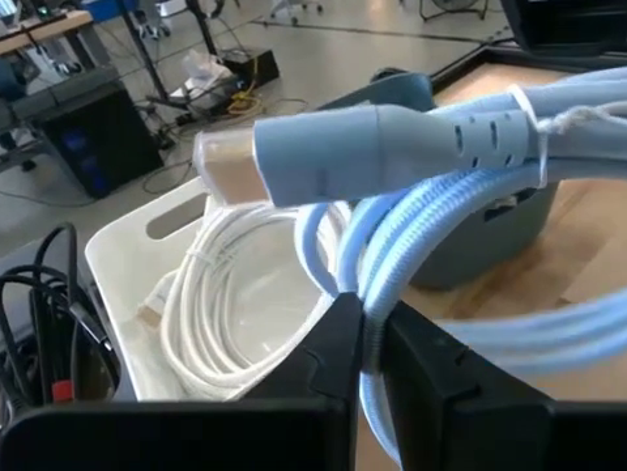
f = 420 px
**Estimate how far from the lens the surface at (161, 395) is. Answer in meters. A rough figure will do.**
0.22 m.

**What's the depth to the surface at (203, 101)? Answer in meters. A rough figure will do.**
3.27 m.

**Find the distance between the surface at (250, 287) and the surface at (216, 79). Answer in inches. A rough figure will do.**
128 in.

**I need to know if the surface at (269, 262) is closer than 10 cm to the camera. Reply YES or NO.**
NO.

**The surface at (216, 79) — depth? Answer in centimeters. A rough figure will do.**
328 cm.

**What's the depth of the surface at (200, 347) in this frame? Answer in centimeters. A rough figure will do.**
27 cm.

